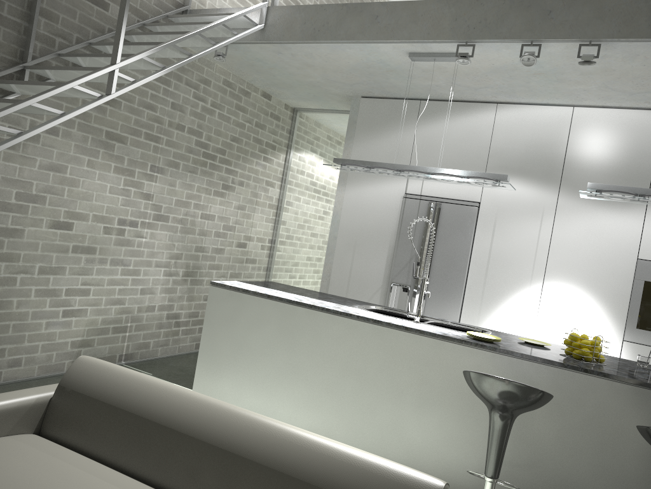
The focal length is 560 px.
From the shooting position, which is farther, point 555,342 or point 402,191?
point 402,191

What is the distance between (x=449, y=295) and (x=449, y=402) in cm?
201

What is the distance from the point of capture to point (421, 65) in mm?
4701

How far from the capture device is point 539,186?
513 centimetres

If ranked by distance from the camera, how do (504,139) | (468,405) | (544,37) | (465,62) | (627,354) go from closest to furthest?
(468,405) < (544,37) < (465,62) < (627,354) < (504,139)

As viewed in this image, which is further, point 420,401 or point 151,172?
point 151,172

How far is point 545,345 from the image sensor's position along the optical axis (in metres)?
3.75

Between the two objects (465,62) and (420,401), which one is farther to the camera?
(465,62)

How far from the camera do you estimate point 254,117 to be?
639 centimetres

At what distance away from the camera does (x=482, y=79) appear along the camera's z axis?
15.7 ft

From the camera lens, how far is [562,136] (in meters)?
5.08

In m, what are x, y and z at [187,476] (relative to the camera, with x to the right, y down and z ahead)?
(-0.54, 0.90, 2.18)

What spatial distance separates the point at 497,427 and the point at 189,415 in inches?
62.2

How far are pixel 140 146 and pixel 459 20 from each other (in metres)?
2.84

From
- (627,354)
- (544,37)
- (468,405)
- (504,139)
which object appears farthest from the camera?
(504,139)

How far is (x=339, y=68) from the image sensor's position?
516 cm

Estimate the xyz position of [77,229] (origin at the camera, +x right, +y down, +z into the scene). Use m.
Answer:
(-1.99, -0.12, 4.51)

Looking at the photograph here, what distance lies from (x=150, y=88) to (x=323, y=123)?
2469 mm

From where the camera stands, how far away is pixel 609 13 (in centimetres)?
359

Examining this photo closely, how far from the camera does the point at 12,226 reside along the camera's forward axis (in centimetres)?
402

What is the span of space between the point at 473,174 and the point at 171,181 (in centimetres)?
283

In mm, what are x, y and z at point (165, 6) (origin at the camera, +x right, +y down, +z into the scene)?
(-1409, -2098, 4968)

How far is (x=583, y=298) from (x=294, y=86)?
357 cm
